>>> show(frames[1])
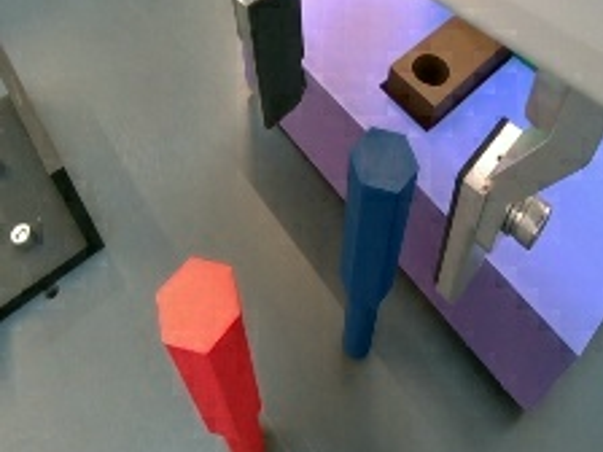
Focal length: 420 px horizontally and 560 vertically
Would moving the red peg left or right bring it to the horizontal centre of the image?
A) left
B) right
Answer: B
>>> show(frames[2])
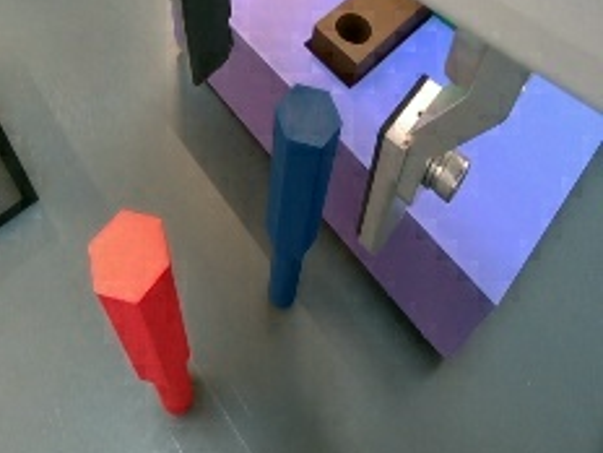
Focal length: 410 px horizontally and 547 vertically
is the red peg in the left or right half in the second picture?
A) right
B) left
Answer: B
